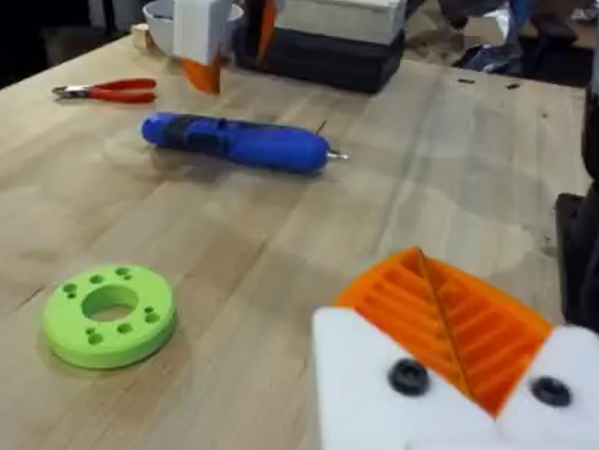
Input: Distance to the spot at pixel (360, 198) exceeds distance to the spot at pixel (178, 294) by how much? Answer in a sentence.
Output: My estimate is 5 inches.
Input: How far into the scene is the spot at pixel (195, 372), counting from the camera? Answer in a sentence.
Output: That's 14 inches.
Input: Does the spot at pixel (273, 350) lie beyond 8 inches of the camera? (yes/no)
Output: yes
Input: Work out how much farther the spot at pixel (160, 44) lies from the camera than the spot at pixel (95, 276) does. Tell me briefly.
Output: 17 inches behind.
